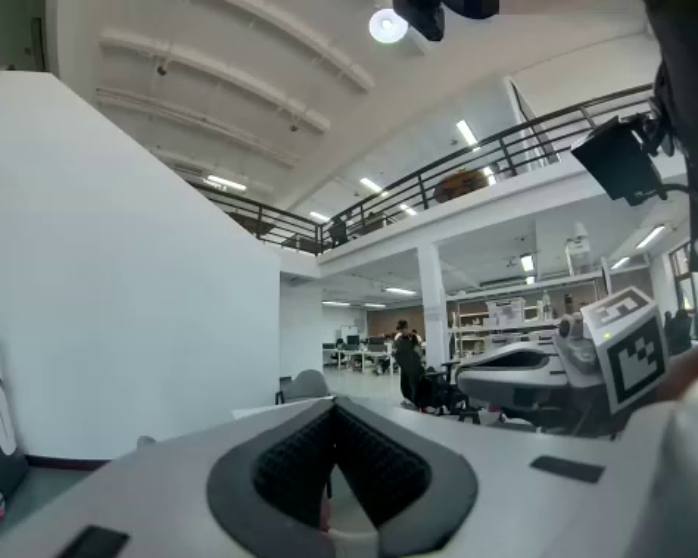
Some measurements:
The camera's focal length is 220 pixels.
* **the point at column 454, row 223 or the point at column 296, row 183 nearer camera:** the point at column 454, row 223
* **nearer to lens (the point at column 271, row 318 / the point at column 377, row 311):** the point at column 271, row 318
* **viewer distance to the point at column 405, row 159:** 5.48 m
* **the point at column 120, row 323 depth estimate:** 1.14 m
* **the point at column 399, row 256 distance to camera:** 3.70 m
